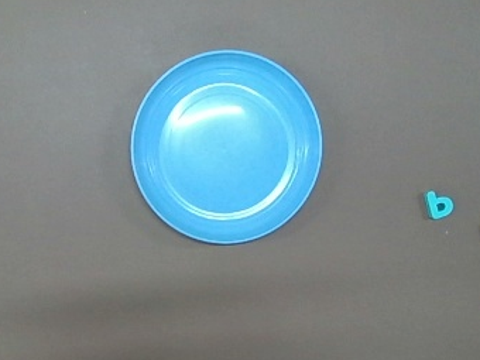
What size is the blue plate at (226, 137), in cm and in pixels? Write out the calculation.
Physical size ≈ 19.7 cm
Edges: (226, 51), (226, 243)
Apparent size = 243 - 51 = 192 px
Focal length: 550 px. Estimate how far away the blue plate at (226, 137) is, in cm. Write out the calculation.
Distance from the camera = focal length * physical size / apparent size = 550 * 19.7 / 192 = 56.4 cm
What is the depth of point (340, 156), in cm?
59.1
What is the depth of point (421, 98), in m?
0.58
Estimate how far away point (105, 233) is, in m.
0.60
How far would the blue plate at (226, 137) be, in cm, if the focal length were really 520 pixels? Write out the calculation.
Distance from the camera = focal length * physical size / apparent size = 520 * 19.7 / 192 = 53.4 cm
